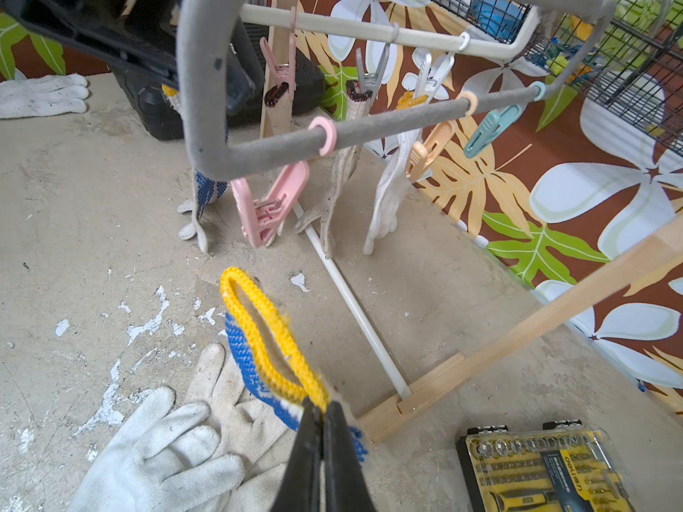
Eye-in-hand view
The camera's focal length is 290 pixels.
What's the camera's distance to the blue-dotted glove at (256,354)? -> 9.9 centimetres
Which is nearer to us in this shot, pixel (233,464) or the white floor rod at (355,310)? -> pixel (233,464)
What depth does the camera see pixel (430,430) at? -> 35.3 centimetres
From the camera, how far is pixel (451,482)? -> 33.0 centimetres
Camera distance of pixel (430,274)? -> 49.0 centimetres
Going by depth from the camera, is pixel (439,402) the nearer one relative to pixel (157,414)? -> no
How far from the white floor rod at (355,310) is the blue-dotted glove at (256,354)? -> 29.7 centimetres
